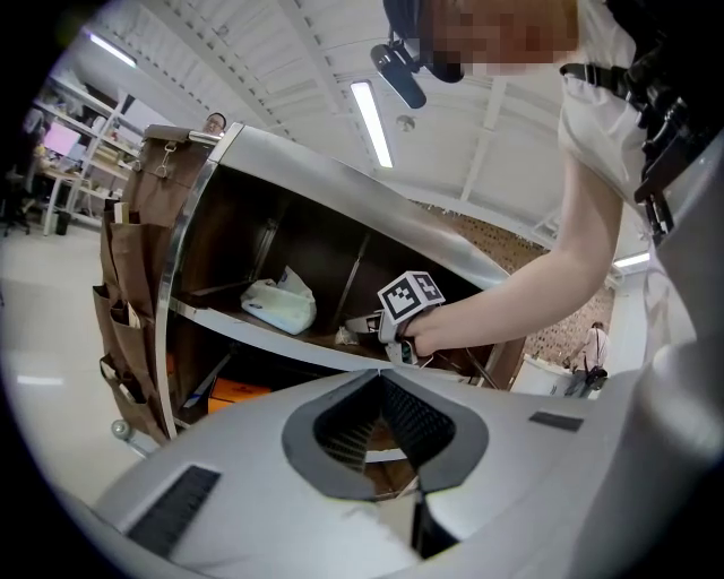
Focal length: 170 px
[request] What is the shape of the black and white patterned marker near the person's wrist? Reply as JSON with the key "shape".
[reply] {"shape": "cube"}
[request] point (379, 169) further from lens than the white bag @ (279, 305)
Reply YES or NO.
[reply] YES.
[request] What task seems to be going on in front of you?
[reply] Handling items on a shelf
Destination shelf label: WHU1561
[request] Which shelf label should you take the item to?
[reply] Shelf label WHU1561
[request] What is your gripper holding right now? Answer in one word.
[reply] Nothing
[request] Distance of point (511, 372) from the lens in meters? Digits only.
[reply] 0.50
